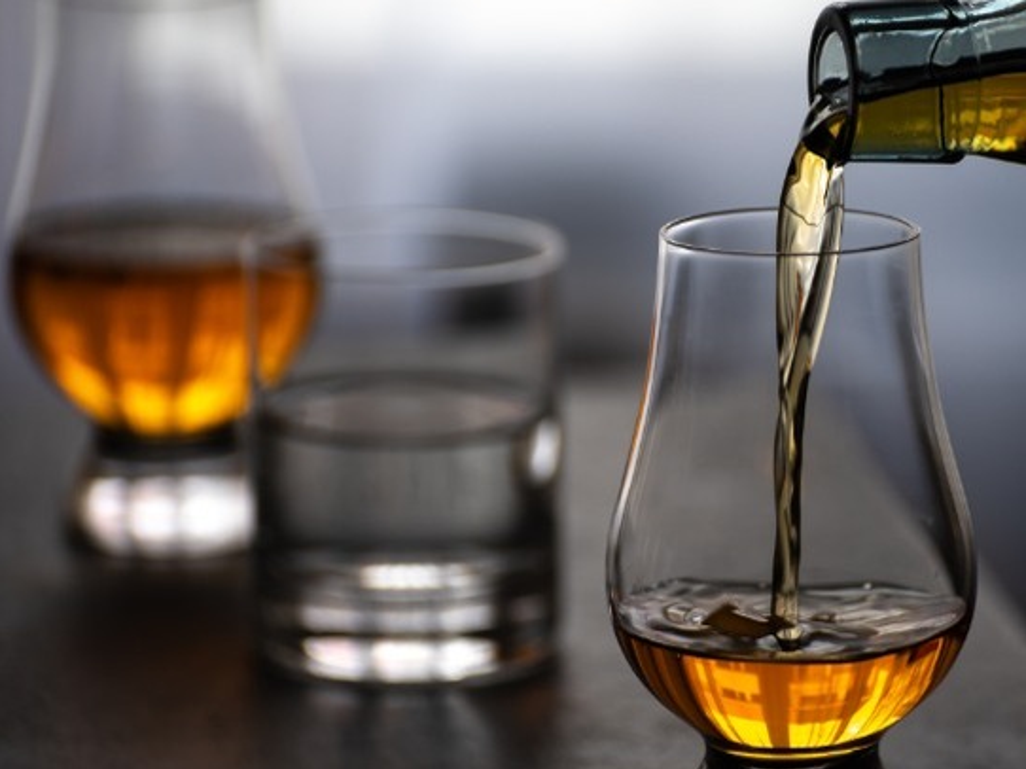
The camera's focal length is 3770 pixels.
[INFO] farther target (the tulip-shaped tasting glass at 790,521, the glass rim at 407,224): the glass rim
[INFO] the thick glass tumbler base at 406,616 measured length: 0.063 meters
